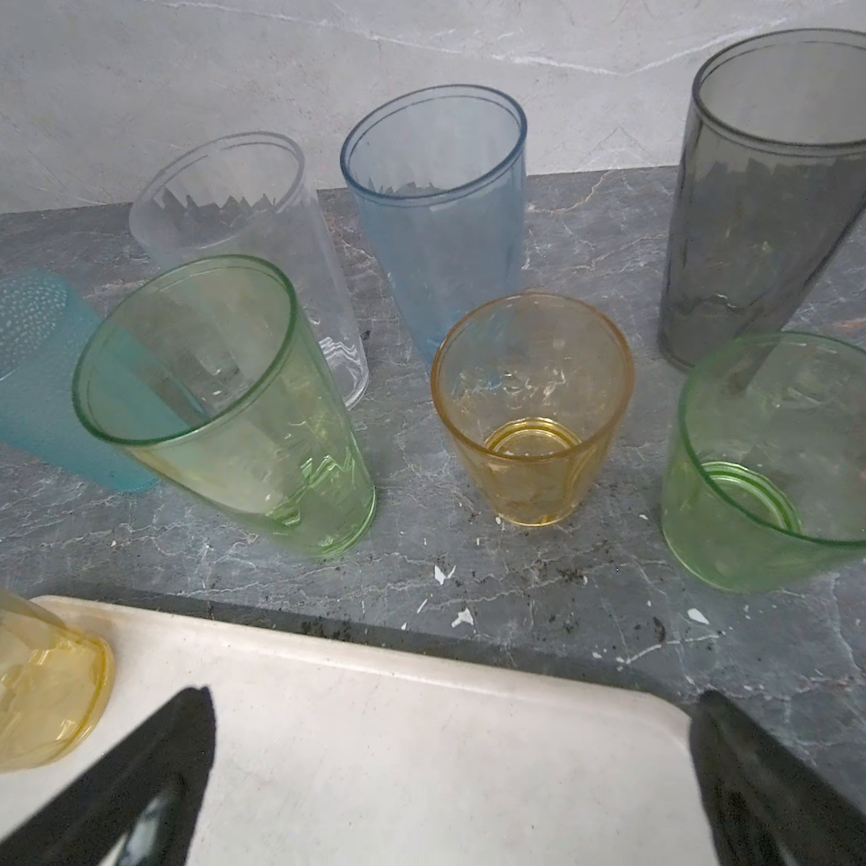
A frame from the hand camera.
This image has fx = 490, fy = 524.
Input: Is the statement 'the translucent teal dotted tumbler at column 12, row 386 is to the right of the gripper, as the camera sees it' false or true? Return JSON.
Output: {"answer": "false"}
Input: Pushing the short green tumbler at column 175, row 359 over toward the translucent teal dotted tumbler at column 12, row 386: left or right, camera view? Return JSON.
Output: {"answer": "left"}
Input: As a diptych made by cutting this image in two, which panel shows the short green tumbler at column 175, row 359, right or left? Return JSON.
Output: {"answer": "left"}
